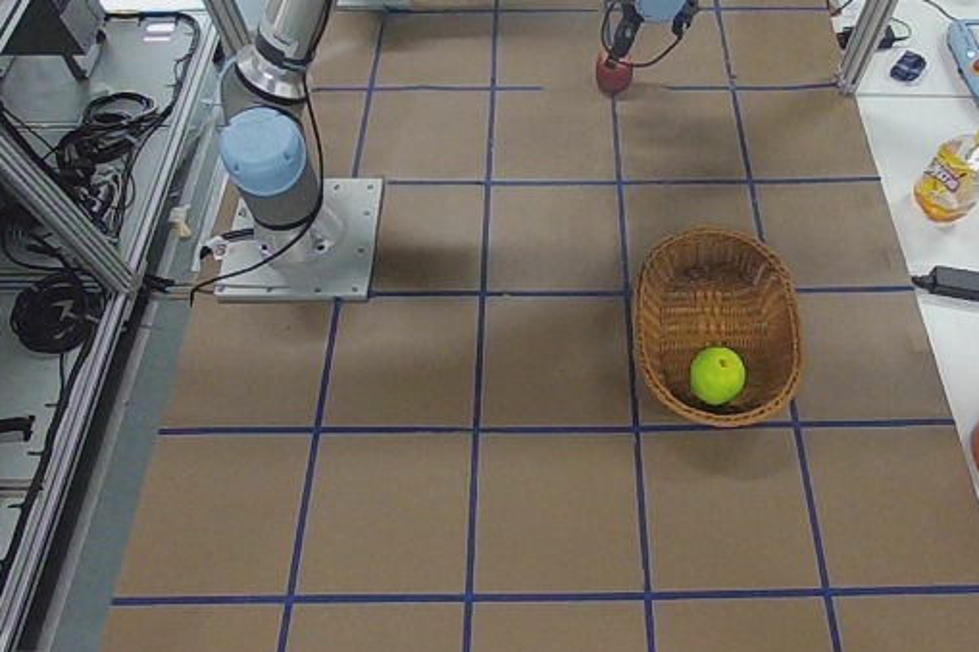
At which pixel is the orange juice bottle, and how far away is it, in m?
(958, 177), 1.263 m
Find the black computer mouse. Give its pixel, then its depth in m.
(910, 66), 1.523 m
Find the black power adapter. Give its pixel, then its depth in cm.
(958, 283), 125.6 cm
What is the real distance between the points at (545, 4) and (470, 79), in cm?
28.0
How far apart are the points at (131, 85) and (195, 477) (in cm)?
188.9
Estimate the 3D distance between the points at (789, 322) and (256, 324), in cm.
84.2
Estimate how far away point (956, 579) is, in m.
0.95
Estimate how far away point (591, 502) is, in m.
1.01
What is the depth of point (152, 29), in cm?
254.3
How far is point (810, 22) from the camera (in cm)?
151.1
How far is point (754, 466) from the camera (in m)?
1.03
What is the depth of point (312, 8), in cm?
99.6
